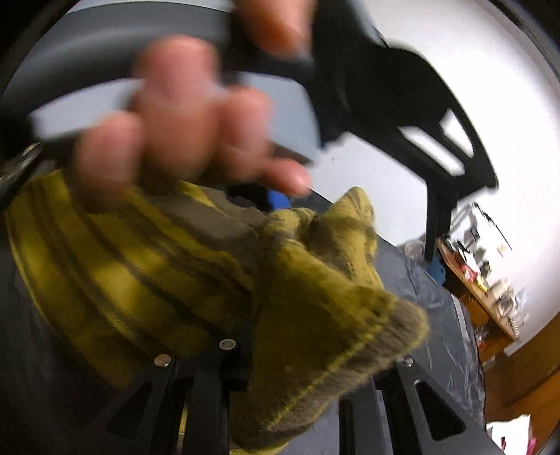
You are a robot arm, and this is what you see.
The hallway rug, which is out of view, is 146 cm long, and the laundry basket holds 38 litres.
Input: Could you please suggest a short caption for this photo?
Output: Striped yellow cloth being lifted
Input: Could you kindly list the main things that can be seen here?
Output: There is a blurry hand, a black device, a yellow striped cloth, a dark sheet and a cluttered wooden surface in the background.
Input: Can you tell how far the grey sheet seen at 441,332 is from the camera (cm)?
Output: 34.2 centimeters
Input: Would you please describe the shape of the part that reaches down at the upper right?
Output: It is curved and hook-like, with openings cut through it.
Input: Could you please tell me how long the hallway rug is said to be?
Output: The hallway rug is said to be 146 cm long.
